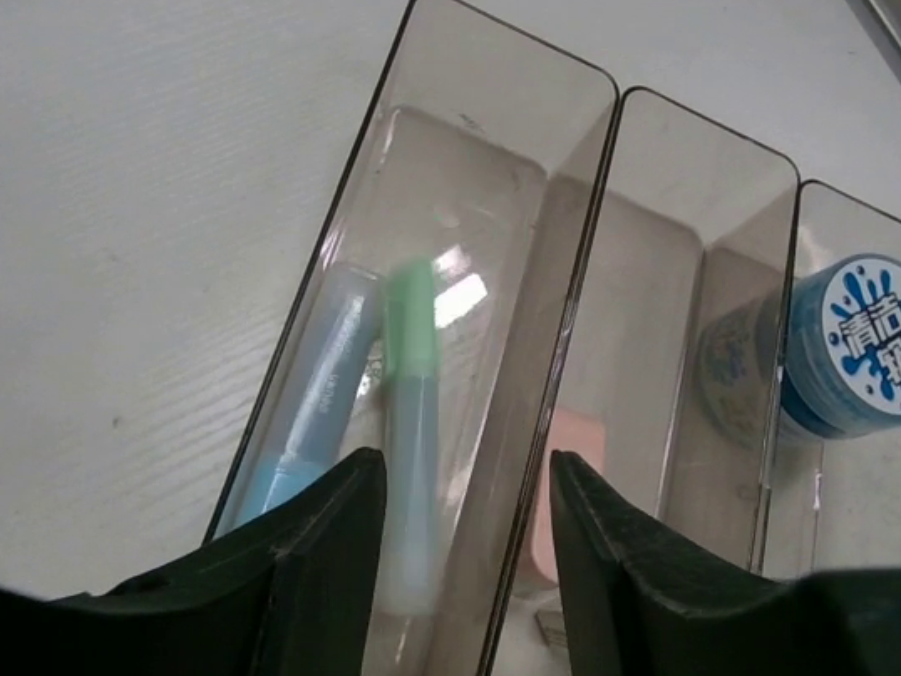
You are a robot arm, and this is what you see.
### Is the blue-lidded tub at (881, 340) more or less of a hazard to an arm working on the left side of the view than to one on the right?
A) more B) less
B

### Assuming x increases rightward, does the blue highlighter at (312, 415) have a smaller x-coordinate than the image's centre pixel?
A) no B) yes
B

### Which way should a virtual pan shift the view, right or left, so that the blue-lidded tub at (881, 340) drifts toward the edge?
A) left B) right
A

